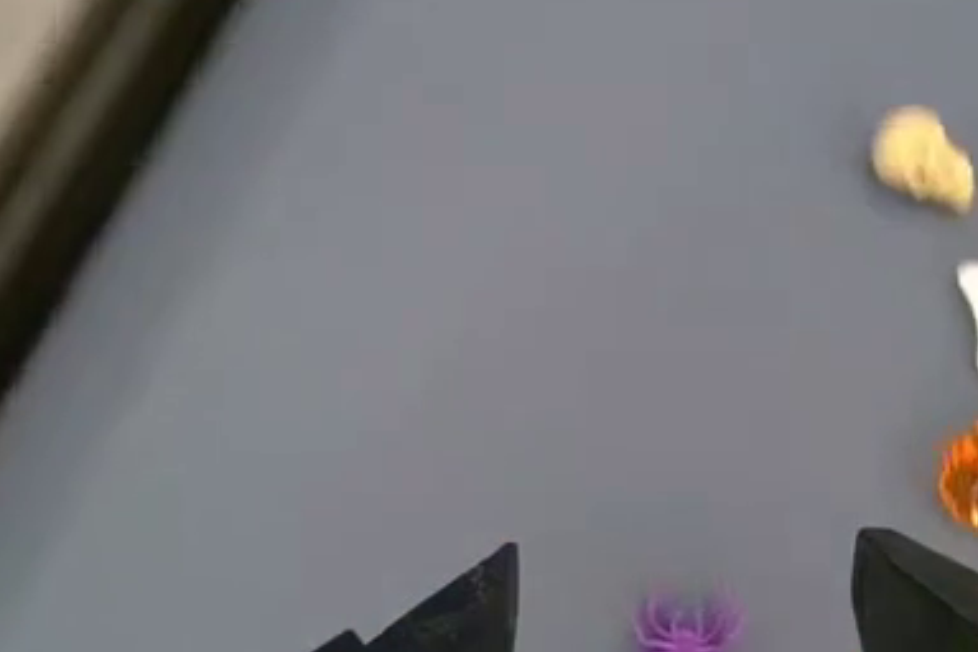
Operator: If a flashlight at the purple spider were aimed straight at the cream skull, which way across the photo would its beam point, left or right?
Robot: right
Operator: To shift a digital zoom from framing the purple spider to framing the cream skull, which horizontal direction must the view pan in the image, right or left?
Robot: right
Operator: If a loop walks image rows from top to bottom, which of the purple spider or the cream skull does it hit last?
Robot: the purple spider
